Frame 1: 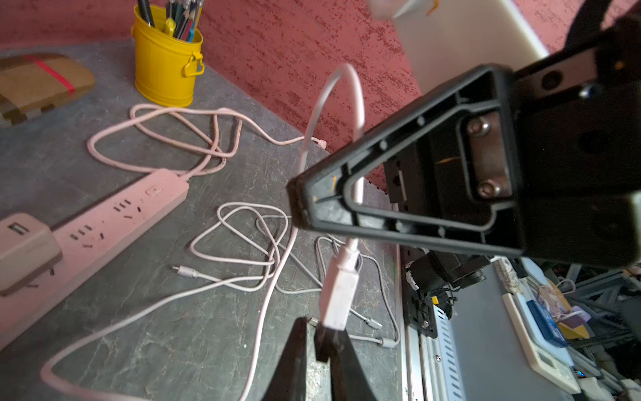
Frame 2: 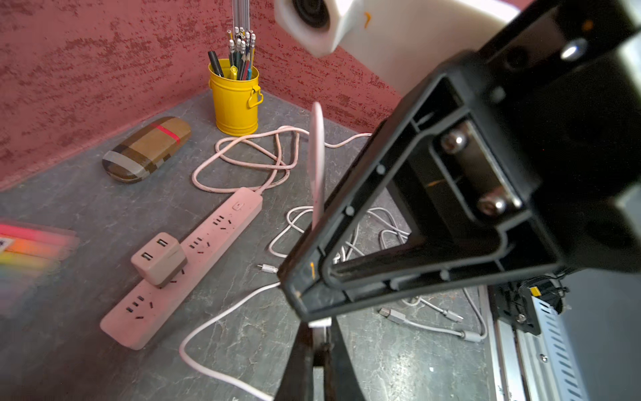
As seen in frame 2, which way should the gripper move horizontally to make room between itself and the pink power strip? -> right
